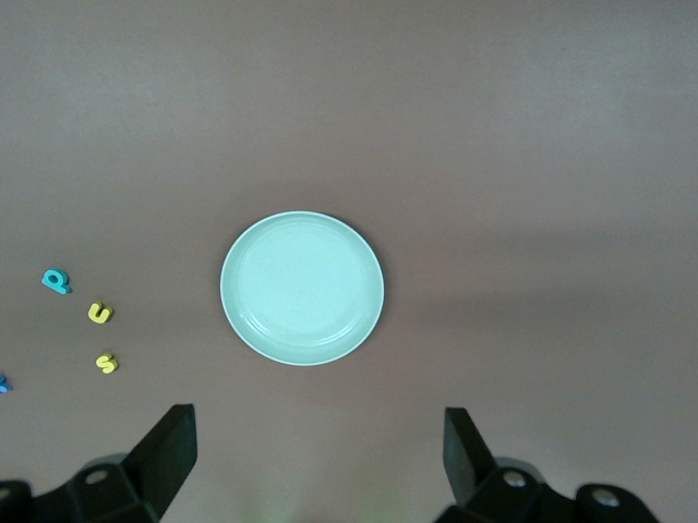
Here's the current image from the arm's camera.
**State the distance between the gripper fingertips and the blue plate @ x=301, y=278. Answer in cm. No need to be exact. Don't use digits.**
Thirty-seven centimetres.

